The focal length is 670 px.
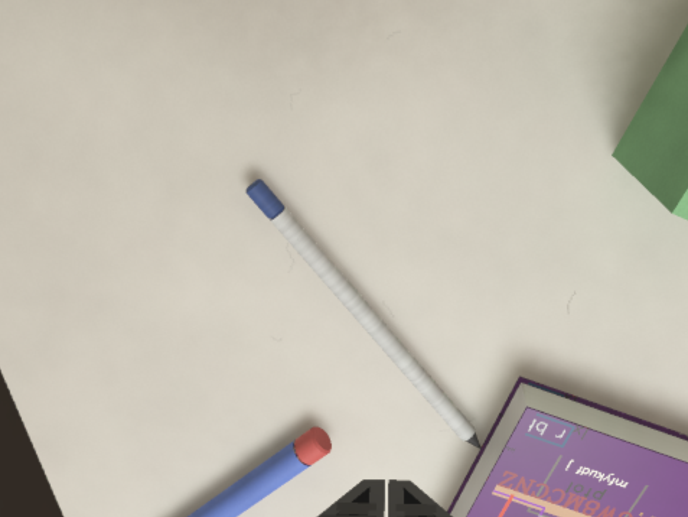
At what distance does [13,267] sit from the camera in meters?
0.264

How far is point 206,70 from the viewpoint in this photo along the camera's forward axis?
0.740 ft

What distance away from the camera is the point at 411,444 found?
0.278 metres

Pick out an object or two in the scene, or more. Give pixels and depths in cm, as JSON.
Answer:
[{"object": "pen", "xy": [361, 309], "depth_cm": 24.8}, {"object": "marker", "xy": [243, 494], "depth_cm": 28.3}]

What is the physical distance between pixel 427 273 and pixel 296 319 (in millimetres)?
54

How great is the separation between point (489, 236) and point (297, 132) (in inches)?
3.04

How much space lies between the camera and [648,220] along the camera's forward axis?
23.0 centimetres

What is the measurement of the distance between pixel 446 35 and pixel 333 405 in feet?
0.490

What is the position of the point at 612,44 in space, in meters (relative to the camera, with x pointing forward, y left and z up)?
(0.208, -0.086, 0.068)

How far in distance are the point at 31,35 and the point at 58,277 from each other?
90 mm

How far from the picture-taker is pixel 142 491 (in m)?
0.303

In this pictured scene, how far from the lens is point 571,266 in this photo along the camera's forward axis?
0.786ft

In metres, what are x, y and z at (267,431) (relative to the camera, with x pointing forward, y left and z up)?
(0.283, 0.031, -0.072)

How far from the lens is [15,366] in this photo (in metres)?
0.282

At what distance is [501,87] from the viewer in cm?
21.7
